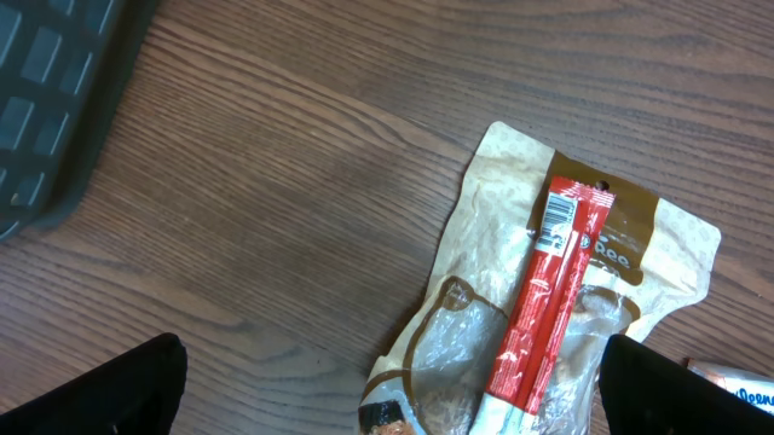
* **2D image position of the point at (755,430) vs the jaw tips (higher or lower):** lower
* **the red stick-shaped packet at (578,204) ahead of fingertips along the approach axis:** 12 cm
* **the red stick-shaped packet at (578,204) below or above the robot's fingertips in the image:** above
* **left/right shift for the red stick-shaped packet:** right: 10 cm
